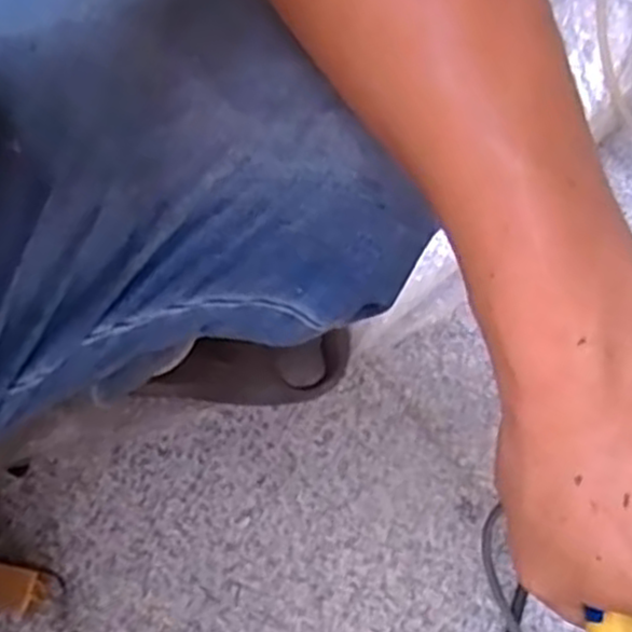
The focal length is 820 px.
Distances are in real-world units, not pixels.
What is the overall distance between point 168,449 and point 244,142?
417 millimetres

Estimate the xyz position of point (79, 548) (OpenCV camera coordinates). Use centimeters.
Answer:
(-17.8, 18.1, 68.4)

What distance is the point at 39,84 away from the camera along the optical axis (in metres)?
0.38

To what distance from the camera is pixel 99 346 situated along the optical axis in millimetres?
416

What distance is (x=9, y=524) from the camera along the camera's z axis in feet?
2.31

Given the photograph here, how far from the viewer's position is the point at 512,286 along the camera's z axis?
0.794 ft

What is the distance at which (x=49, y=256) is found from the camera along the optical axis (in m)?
0.38

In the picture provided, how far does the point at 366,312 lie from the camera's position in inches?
15.57

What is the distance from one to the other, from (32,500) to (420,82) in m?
0.56

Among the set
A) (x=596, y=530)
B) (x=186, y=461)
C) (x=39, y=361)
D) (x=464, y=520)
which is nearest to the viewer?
(x=596, y=530)

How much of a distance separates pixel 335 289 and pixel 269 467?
332 millimetres

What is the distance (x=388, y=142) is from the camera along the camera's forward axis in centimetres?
27.7

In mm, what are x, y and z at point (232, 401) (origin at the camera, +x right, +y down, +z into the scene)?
(-65, 71, 701)

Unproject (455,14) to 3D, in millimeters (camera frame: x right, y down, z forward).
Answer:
(44, -94, 250)

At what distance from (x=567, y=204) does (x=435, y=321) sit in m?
0.45

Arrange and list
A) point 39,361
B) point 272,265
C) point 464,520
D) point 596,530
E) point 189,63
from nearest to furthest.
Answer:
point 596,530
point 189,63
point 272,265
point 39,361
point 464,520

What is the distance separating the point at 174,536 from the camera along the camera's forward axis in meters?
0.68

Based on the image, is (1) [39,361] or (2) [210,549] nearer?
(1) [39,361]

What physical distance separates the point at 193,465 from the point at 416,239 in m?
0.39

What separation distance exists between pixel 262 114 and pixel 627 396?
17.9 centimetres

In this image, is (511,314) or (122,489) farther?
(122,489)

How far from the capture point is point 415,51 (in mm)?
255

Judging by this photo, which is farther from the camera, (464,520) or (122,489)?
(122,489)
